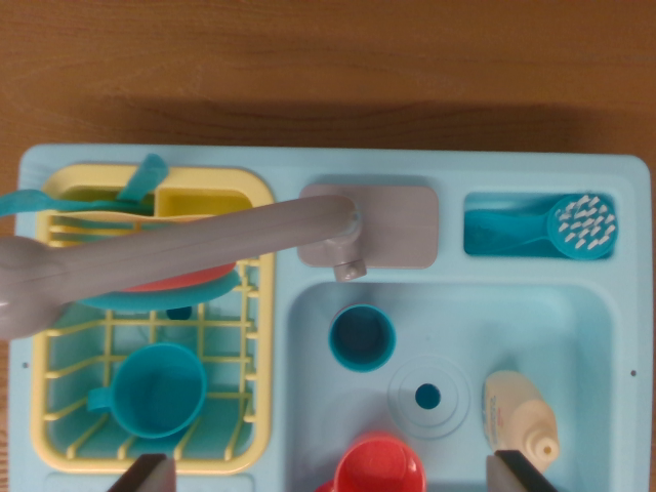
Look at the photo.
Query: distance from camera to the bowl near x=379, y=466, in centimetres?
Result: 44.1 cm
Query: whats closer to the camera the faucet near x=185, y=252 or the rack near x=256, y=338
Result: the faucet
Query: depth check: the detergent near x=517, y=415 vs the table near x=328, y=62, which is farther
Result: the table
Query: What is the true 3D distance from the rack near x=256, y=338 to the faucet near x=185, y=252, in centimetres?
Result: 17.0 cm
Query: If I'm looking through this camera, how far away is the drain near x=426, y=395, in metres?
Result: 0.446 m
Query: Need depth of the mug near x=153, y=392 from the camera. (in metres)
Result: 0.435 m
